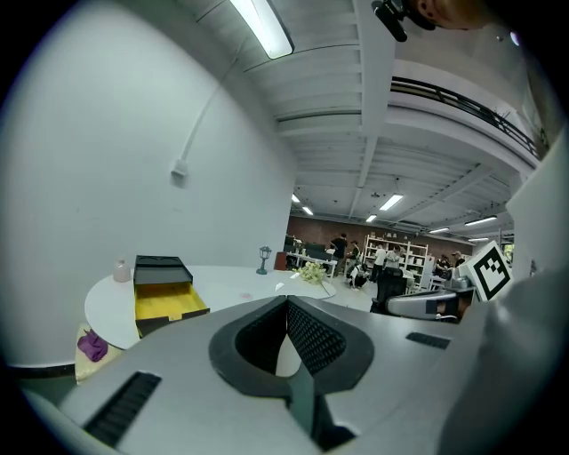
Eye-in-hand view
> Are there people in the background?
Yes, there are.
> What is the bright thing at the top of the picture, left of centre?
A ceiling light
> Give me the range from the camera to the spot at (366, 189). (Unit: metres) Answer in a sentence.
The spot at (366, 189) lies at roughly 3.13 metres from the camera.
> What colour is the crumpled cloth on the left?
The cloth is purple.
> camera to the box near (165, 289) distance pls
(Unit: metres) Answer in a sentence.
In camera coordinates, the box near (165, 289) has a depth of 0.34 metres.
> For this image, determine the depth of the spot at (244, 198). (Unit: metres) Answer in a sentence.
From where the picture was taken, the spot at (244, 198) is about 1.35 metres away.
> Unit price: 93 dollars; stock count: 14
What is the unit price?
The unit price is 93 dollars.
